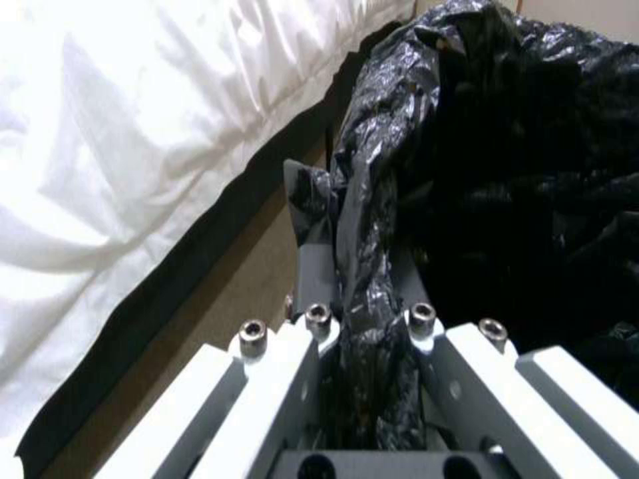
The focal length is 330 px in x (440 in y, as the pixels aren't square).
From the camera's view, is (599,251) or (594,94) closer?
(594,94)

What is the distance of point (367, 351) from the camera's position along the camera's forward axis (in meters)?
0.090

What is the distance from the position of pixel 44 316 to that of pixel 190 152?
0.586ft

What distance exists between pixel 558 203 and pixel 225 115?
1.151ft

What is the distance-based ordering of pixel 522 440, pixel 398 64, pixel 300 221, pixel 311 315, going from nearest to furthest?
pixel 522 440 < pixel 311 315 < pixel 398 64 < pixel 300 221

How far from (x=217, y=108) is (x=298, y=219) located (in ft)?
0.956

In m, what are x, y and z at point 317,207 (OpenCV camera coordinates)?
(-0.001, -0.010, 0.141)

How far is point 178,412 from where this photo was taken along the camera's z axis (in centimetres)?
7.4

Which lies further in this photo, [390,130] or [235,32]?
[235,32]

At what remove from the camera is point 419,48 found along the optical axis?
12.4cm

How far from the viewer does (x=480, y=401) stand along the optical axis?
0.251ft

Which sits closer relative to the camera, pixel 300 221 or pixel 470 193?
pixel 300 221

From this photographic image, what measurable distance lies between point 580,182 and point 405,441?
152mm

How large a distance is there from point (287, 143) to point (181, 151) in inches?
13.34

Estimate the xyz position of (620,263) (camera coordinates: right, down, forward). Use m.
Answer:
(0.160, 0.010, 0.171)

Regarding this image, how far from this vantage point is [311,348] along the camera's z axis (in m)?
0.092

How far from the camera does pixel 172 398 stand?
0.078 metres

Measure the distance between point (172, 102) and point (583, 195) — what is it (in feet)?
1.121

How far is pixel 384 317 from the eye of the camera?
93 millimetres

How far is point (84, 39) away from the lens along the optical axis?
256 millimetres

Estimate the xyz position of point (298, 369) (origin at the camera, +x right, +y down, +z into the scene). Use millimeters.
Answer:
(-5, 25, 83)

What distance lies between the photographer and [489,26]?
0.137 metres

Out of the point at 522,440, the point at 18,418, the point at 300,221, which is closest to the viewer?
the point at 522,440
